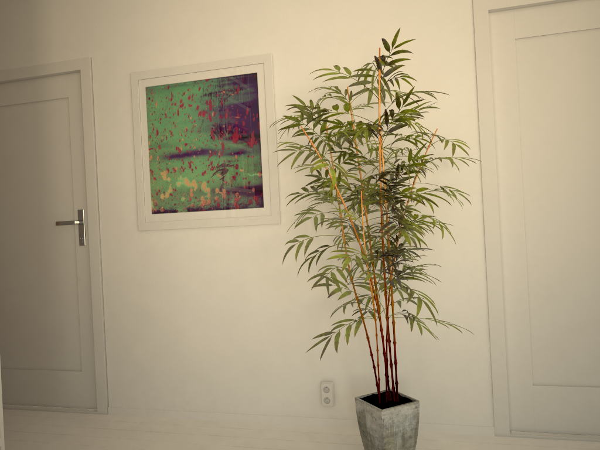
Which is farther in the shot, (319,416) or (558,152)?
(319,416)

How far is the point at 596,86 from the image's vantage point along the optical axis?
2.32 metres

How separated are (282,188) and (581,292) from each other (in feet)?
4.86

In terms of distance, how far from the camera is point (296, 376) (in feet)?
8.74

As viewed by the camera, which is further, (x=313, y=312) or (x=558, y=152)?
(x=313, y=312)

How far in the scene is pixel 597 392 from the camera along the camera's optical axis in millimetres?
2329

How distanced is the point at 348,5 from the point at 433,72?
544mm

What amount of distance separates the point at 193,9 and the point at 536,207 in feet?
6.62

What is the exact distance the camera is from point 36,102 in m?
3.10

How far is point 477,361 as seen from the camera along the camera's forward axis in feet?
7.98

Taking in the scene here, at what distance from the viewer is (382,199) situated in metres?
1.92

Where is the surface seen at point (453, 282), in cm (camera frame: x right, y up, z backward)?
(72, -29, -246)

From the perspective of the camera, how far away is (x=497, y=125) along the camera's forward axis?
2425 millimetres

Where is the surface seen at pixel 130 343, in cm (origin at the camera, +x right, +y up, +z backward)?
(-95, -69, -291)

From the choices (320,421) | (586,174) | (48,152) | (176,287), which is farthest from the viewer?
(48,152)

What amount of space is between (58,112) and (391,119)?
1998 mm

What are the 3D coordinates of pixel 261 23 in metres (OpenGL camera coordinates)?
(-0.20, 1.02, -2.69)

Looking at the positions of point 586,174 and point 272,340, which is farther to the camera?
point 272,340

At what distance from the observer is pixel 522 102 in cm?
240

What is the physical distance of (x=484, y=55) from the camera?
240 centimetres

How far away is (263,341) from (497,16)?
1.95 m

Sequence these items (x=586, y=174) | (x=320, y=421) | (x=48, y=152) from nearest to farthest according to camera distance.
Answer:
(x=586, y=174) → (x=320, y=421) → (x=48, y=152)

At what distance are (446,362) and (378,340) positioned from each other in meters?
0.33
